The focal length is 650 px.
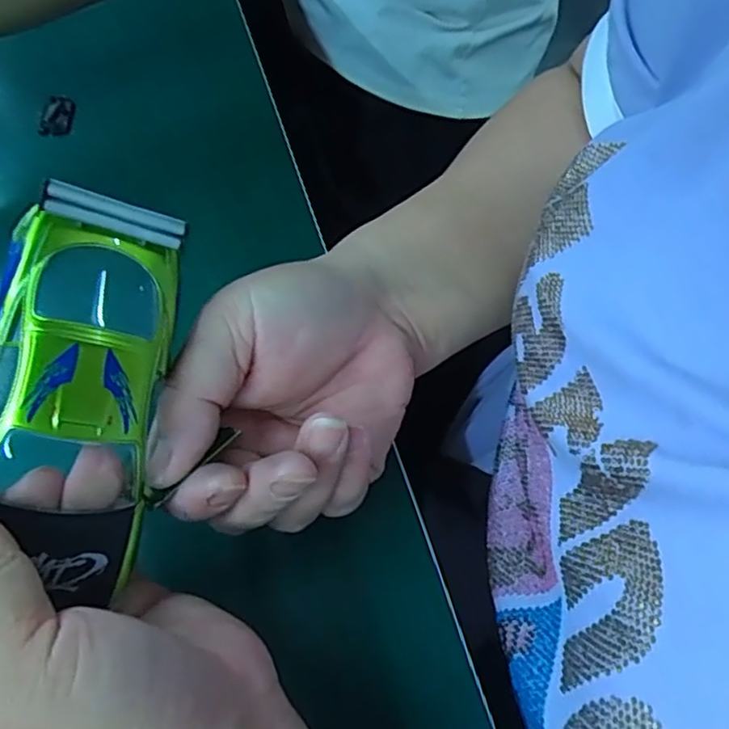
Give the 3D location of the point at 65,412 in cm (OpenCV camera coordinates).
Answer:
(-8.4, 1.4, 18.3)

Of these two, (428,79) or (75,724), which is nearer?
(75,724)

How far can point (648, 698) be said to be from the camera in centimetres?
15.2

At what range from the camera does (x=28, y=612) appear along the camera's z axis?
0.517ft

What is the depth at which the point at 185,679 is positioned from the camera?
0.537 ft

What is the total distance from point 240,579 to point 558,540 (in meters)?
0.121

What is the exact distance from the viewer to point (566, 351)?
21.2 cm

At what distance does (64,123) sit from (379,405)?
28.8 centimetres

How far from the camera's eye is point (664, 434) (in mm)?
171

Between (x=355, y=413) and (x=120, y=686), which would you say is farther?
(x=355, y=413)

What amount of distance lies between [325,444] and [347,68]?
1.803 feet

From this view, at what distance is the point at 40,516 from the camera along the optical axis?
187mm

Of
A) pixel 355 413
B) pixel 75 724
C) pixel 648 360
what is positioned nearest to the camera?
pixel 75 724

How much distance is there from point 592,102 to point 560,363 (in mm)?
153

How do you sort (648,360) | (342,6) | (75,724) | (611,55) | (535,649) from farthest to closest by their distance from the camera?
(342,6), (611,55), (535,649), (648,360), (75,724)

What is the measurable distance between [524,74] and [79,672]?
0.702m

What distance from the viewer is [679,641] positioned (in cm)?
15.0

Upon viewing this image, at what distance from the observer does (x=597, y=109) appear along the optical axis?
298mm

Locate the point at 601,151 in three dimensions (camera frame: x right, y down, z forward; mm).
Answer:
(90, -81, 246)

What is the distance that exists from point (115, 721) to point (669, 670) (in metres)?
0.127

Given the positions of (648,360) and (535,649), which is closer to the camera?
(648,360)

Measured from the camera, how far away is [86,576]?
19.3cm

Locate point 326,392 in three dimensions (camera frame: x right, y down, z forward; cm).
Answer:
(-1.4, 1.1, 24.8)
